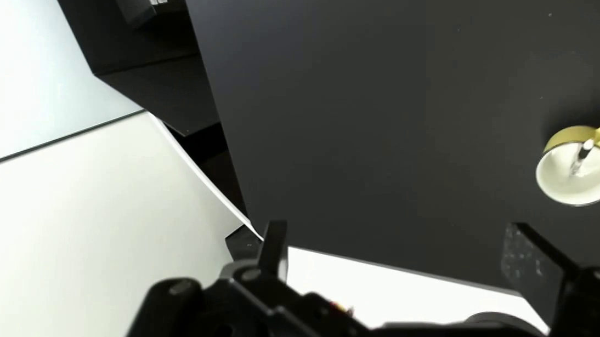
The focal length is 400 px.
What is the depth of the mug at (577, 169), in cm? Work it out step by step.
Physical size: about 11.1 cm
Edge pixels: (569, 204), (588, 126)
Size in pixels = sqrt((588 - 569)^2 + (204 - 126)^2) = 80 px
Distance = focal length * physical size / size in pixels = 400 * 11.1 / 80 = 55.5 cm
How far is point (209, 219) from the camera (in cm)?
178.3
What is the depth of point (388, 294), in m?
0.967
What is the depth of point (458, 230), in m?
0.774
